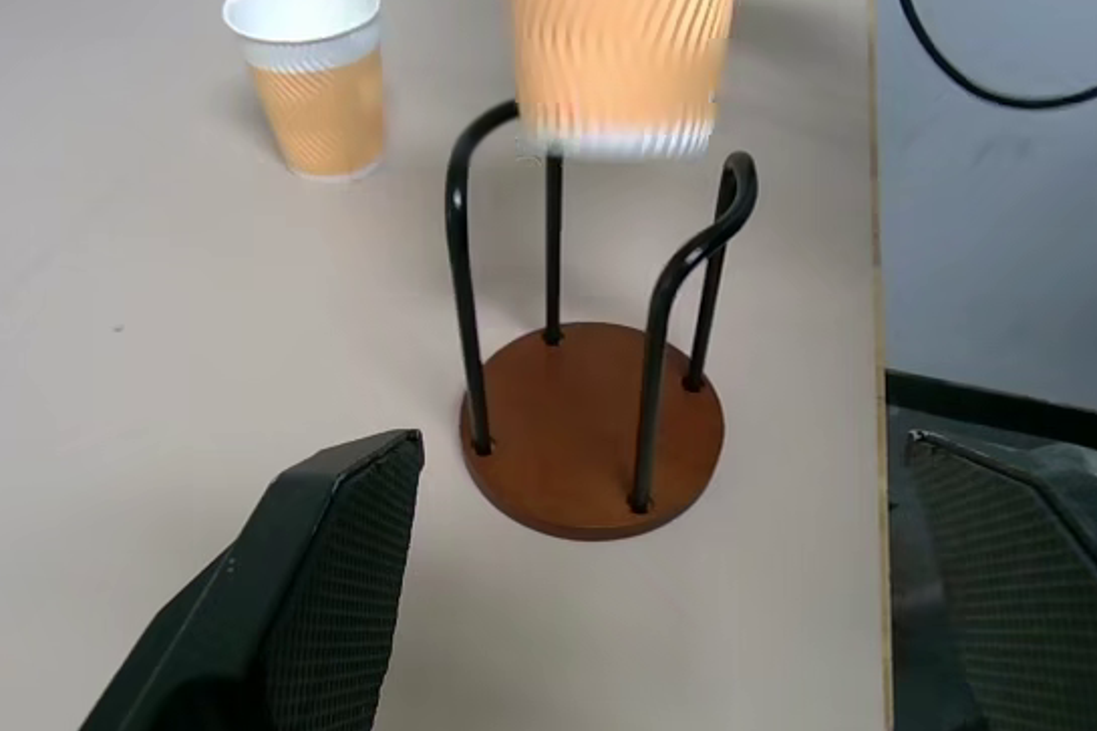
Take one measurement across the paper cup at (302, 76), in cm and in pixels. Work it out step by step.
True span ≈ 5.9 cm
Endpoints: (255, 79), (382, 73)
Apparent span = √((382 - 255)² + (79 - 73)²) = 127 px
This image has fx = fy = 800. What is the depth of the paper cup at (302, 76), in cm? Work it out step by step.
Depth = focal length · true span / apparent span = 800 · 5.9 / 127 = 37.2 cm
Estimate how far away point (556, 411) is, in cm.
31.5
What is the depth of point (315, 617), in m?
0.068
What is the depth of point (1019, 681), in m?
0.078
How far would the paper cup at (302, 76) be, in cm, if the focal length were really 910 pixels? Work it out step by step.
Depth = focal length · true span / apparent span = 910 · 5.9 / 127 = 42.3 cm
